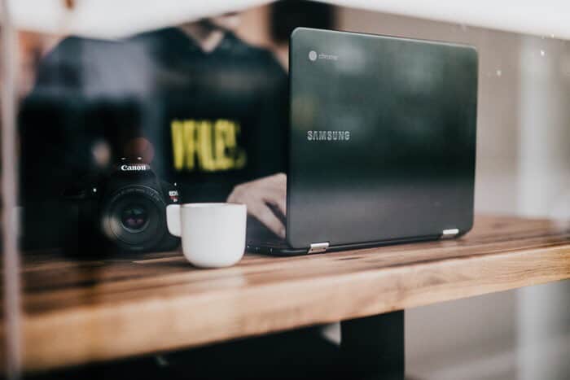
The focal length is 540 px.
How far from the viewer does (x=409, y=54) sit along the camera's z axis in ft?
2.35

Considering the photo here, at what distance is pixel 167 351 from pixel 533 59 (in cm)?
141

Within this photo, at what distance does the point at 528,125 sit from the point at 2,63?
1498 mm

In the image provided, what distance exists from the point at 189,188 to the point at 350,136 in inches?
16.2

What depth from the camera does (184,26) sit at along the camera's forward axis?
171 cm

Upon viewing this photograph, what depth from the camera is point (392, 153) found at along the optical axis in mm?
708

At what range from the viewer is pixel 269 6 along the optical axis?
1.80 metres

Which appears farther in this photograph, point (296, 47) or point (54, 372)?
point (296, 47)

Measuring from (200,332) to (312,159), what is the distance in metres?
0.27

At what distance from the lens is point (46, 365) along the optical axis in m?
0.38

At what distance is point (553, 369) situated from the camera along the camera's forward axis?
4.89 ft

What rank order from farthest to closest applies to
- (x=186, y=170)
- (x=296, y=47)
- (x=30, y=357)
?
(x=186, y=170), (x=296, y=47), (x=30, y=357)

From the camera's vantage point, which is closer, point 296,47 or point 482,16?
point 296,47

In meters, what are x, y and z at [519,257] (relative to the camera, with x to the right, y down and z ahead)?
(0.29, 0.08, 0.67)

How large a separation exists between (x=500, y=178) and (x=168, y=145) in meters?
1.00

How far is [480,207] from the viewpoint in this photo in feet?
4.93

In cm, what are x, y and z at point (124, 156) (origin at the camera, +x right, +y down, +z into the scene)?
(-20, -4, 68)

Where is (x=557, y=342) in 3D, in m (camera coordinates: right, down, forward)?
(0.76, 0.43, 1.52)

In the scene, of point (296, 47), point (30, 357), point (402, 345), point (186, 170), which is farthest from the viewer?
point (186, 170)

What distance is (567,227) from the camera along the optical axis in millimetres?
920

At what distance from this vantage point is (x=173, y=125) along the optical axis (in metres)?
1.69

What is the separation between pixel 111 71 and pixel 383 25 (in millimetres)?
790
